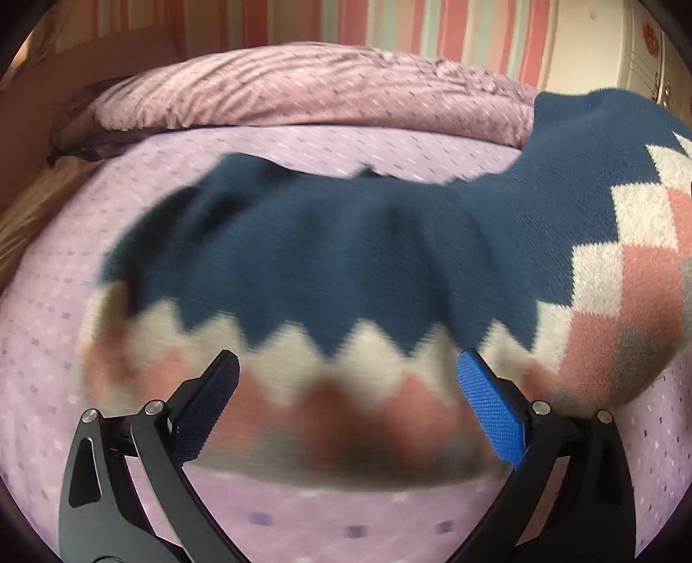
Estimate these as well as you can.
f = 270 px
rolled purple duvet pixel: (302, 100)
pixel of the knitted sweater: (346, 259)
front-most of the spot at (398, 395), the spot at (360, 156): The spot at (398, 395)
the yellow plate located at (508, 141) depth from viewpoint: Not in this picture
